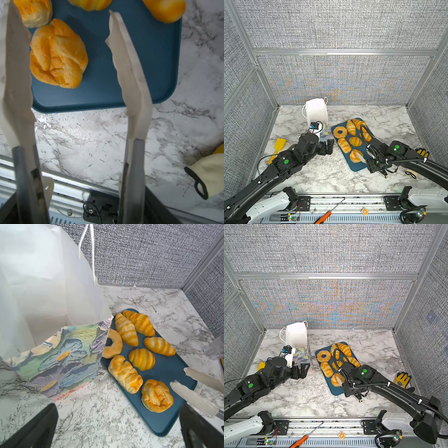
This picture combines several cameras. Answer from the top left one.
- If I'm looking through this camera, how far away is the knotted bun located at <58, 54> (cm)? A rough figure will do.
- Around 16 centimetres
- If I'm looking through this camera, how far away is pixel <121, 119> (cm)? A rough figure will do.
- Around 26 centimetres
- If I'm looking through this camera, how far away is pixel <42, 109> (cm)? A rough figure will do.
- Around 21 centimetres
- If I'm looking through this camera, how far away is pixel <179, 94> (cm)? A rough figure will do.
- Around 27 centimetres
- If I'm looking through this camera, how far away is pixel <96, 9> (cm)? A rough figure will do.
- Around 19 centimetres
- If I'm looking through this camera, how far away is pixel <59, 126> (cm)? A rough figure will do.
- Around 23 centimetres
